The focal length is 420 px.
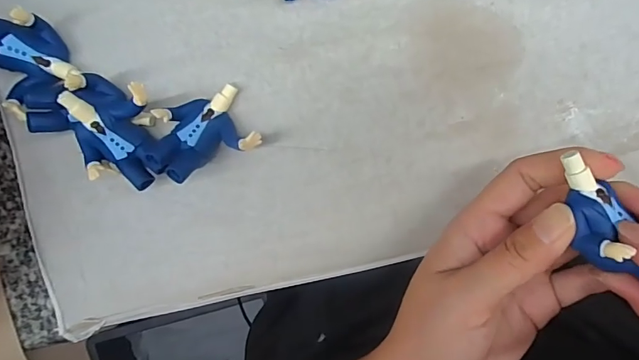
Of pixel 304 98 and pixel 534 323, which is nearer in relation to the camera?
pixel 534 323

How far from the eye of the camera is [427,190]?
224 millimetres

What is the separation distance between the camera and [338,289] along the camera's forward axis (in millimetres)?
328

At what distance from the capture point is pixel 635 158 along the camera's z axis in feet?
0.67

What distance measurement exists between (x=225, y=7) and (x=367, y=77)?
87 mm

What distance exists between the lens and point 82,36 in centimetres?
25.1

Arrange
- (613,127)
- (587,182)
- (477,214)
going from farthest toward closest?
1. (613,127)
2. (477,214)
3. (587,182)

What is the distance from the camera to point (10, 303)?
0.875ft

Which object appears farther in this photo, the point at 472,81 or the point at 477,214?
the point at 472,81

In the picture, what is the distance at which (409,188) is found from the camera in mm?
226

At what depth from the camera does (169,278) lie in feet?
0.83

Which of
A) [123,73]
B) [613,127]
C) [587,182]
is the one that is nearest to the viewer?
[587,182]

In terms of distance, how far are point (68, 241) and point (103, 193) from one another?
34 millimetres

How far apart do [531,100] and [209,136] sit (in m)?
0.17

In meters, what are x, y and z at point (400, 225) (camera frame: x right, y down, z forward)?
(0.045, 0.025, 0.228)

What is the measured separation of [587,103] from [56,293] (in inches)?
12.39

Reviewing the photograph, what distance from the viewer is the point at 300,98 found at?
0.23 m

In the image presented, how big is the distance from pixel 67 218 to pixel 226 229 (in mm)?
92

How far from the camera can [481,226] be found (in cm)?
17.4

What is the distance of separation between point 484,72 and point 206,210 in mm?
172

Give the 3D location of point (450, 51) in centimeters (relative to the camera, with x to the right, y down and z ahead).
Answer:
(7.0, -6.8, 21.6)

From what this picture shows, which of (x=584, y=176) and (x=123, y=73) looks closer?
(x=584, y=176)

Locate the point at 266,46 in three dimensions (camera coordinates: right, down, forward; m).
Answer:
(-0.028, -0.072, 0.232)
